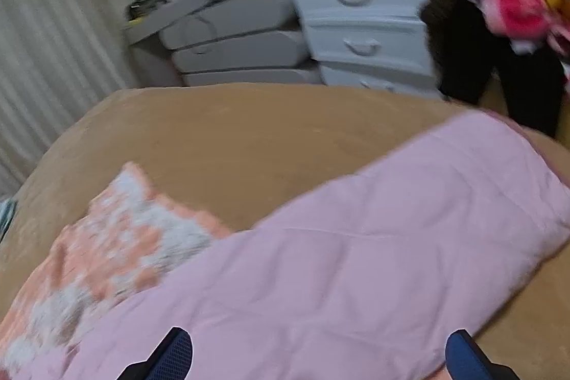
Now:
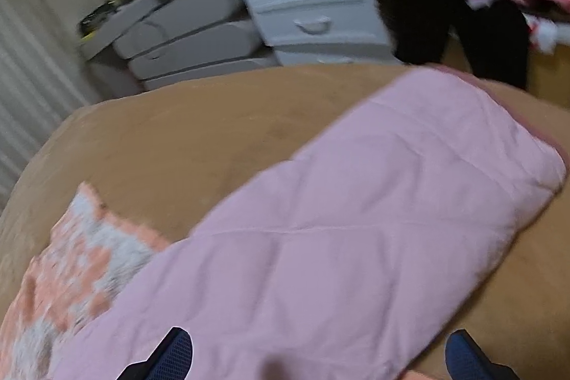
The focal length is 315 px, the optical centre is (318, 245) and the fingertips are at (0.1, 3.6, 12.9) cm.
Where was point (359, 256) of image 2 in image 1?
[420, 263]
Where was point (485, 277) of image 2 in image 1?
[515, 293]
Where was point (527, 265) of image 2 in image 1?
[547, 289]
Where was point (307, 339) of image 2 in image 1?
[372, 326]
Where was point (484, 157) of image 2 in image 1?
[523, 196]
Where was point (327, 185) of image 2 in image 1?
[393, 201]
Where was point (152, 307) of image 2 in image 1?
[216, 287]
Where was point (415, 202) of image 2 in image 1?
[467, 226]
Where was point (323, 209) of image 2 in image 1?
[389, 221]
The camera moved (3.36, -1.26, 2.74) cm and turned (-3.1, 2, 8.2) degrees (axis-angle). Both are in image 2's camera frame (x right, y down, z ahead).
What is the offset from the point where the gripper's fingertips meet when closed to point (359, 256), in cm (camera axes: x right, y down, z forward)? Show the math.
Match in image 1: (420, 263)
Lens distortion: too large to triangulate
Depth by eye ≈ 15.4 cm
Right of the camera = (x − centre x) × depth / focal length = (359 − 318) × 15.4 / 315 = 2.0 cm
Down from the camera = (y − centre y) × depth / focal length = (256 − 245) × 15.4 / 315 = 0.5 cm
From the fingertips = (right, down, depth) − fingertips = (2.0, 0.5, 15.4) − (0.1, 3.6, 12.9) = (1.9, -3.1, 2.5) cm
Would closing now pinch that exact spot? no
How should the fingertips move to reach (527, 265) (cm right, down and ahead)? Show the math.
Match in image 1: (547, 289)
Lens distortion: significant, but it mostly cancels in the depth
Without the rotation = (547, 289) rotated by (3.1, -2, -8.2) degrees = (533, 240)
Shift in y = 240 − 265 = -25 px
Pixels from centre = 240 − 245 = -5 px
Depth = (focal length × move down − pixels from centre × move ahead) / shift = (315 × (-1.26) − (-5) × 2.74) / (-25) = (-396.9 − (-13.7)) / (-25) = -383.2 / (-25) = 15.3 cm
Right of the camera ≈ 12.1 cm
Down from the camera ≈ 1.2 cm
From the fingertips = (right, down, depth) − fingertips = (12.1, 1.2, 15.3) − (0.1, 3.6, 12.9) = (12.0, -2.4, 2.4) cm
Would closing now pinch that exact spot? no
